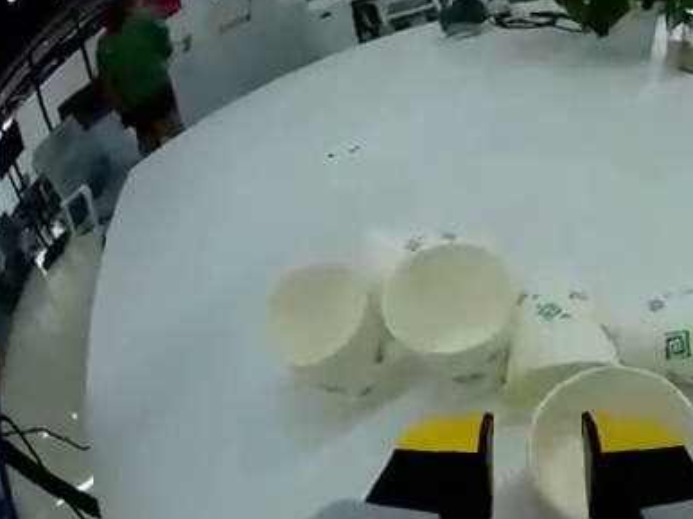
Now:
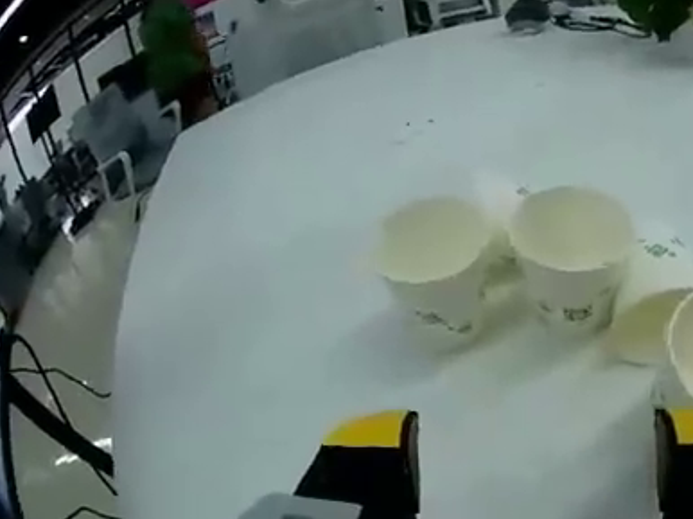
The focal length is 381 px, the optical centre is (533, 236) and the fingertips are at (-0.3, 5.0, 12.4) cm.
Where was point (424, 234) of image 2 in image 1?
[309, 308]
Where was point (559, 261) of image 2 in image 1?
[430, 341]
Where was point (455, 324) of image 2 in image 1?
[354, 389]
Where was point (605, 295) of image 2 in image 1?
[495, 360]
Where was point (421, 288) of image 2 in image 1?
[306, 367]
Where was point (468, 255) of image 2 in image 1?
[348, 330]
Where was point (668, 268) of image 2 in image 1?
[559, 334]
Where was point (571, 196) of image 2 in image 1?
[448, 259]
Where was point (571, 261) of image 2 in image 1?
[443, 340]
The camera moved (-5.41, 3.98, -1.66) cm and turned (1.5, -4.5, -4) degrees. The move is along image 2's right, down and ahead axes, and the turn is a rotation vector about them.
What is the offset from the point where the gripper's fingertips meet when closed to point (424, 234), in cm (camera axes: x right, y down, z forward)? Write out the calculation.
Match in image 1: (309, 308)
Lens distortion: too large to triangulate
Estimated depth ≈ 21.5 cm
Right of the camera = (x − centre x) × depth ÷ focal length = (424 − 533) × 21.5 ÷ 381 = -6.2 cm
Down from the camera = (y − centre y) × depth ÷ focal length = (234 − 236) × 21.5 ÷ 381 = -0.1 cm
From the fingertips = (right, down, depth) − fingertips = (-6.2, -0.1, 21.5) − (-0.3, 5.0, 12.4) = (-5.9, -5.1, 9.1) cm
Would closing now pinch that exact spot? no
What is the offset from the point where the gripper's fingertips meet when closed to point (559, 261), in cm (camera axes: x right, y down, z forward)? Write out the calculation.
Match in image 1: (430, 341)
Lens distortion: small
Without the rotation = (430, 341) rotated by (-1.5, 4.5, 4) degrees = (454, 343)
Shift in x = 454 − 559 = -105 px
Pixels from centre = 454 − 533 = -79 px
Depth = (focal length × move right − pixels from centre × move ahead) ÷ shift = (381 × (-5.41) − (-79) × (-1.66)) ÷ (-105) = (-2061.21 − 131.14) ÷ (-105) = -2192.35 ÷ (-105) = 20.9 cm
Right of the camera = (x − centre x) × depth ÷ focal length = (559 − 533) × 20.9 ÷ 381 = 1.4 cm
Down from the camera = (y − centre y) × depth ÷ focal length = (261 − 236) × 20.9 ÷ 381 = 1.4 cm
From the fingertips = (right, down, depth) − fingertips = (1.4, 1.4, 20.9) − (-0.3, 5.0, 12.4) = (1.7, -3.6, 8.5) cm
Would closing now pinch that exact spot? no
